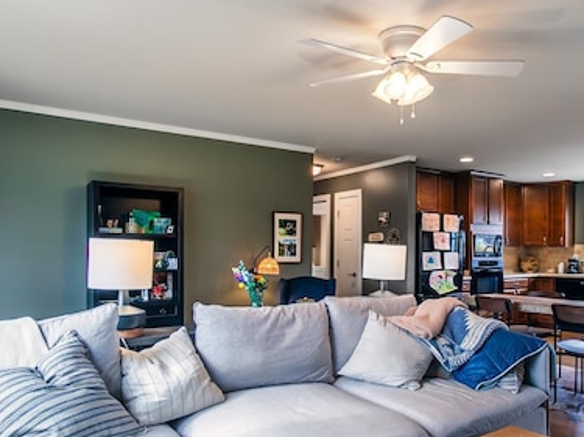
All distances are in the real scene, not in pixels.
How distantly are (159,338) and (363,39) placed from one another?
2.01 metres

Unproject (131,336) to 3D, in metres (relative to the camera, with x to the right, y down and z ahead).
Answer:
(-0.88, 0.66, 2.75)

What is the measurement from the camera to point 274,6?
2.50m

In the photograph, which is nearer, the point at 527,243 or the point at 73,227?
the point at 73,227

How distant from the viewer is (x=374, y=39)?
9.15 feet

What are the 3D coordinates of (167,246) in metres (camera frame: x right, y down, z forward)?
(-1.17, 0.28, 4.81)

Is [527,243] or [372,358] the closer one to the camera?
[372,358]

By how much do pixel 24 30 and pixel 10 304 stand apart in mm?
2360

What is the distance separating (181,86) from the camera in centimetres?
375

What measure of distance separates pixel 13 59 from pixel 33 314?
2.10 m

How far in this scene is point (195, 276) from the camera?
5004 millimetres

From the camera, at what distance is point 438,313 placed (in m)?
3.04

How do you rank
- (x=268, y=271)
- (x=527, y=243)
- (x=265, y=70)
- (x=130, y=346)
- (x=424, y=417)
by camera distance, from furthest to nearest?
(x=527, y=243) > (x=268, y=271) > (x=265, y=70) > (x=130, y=346) > (x=424, y=417)

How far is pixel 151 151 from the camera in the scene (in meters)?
4.92

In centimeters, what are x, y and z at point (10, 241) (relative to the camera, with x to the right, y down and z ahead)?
(-232, 21, 428)

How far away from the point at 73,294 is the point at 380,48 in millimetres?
3323

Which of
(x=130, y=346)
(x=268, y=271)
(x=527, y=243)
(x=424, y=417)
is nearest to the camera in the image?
(x=424, y=417)

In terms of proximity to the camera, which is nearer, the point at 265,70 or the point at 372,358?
the point at 372,358

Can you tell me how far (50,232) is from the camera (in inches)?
174

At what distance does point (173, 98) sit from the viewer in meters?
4.07

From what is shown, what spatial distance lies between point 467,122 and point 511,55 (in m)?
1.56

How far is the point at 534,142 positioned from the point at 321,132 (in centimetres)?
229

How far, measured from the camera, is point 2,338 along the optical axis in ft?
7.12
